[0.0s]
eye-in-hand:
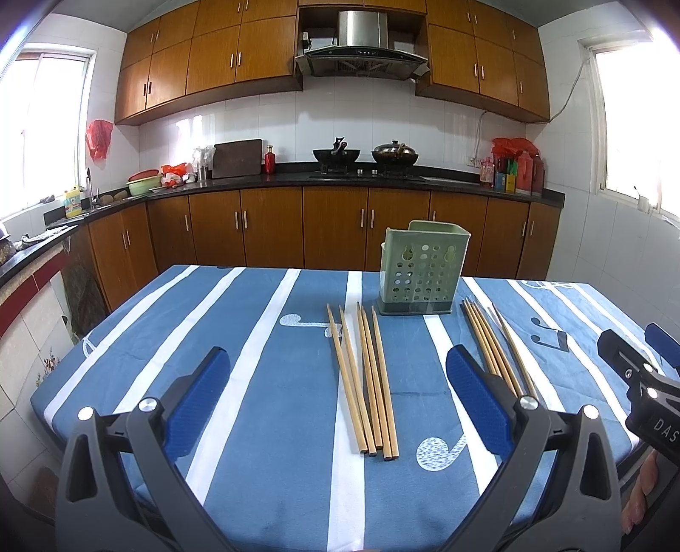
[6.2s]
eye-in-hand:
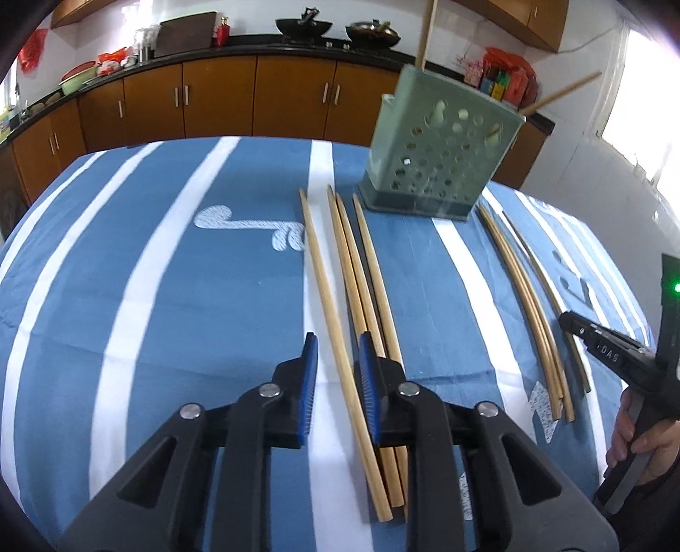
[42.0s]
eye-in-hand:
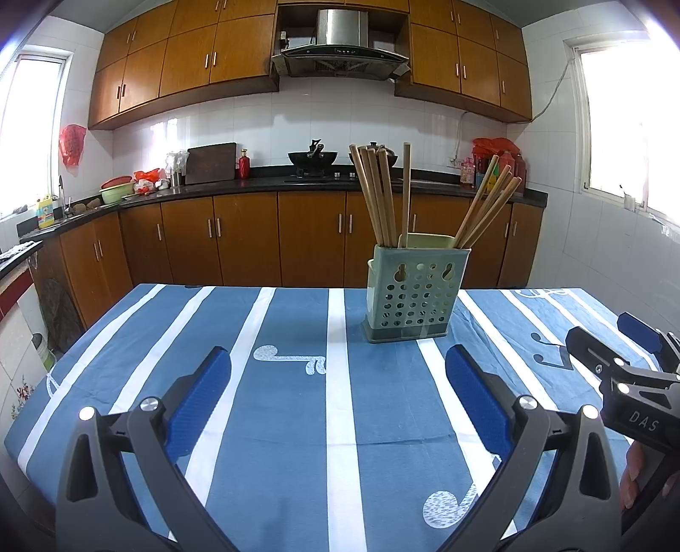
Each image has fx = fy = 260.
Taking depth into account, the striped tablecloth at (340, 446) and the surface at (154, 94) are 2.13 m apart.
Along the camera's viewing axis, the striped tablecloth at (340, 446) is 0.21 m out.
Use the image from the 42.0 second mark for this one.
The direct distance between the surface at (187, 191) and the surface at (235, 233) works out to 0.45 m.
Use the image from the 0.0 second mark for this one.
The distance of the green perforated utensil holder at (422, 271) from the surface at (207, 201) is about 1.49 m.
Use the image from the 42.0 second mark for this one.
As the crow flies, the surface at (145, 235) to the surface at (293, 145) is 1.23 m.
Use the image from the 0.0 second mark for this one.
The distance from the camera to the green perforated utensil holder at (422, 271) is 0.39 m.
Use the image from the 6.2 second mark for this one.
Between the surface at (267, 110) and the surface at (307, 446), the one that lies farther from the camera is the surface at (267, 110).
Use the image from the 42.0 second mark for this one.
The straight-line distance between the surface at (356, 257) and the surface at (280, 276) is 0.48 m.
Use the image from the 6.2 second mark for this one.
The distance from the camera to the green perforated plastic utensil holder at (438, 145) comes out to 0.20 m.
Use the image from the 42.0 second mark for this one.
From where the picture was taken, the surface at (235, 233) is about 1.42 m away.
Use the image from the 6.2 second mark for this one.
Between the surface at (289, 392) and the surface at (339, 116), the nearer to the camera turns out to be the surface at (289, 392).
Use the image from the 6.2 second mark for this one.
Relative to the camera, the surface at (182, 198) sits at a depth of 0.22 m.
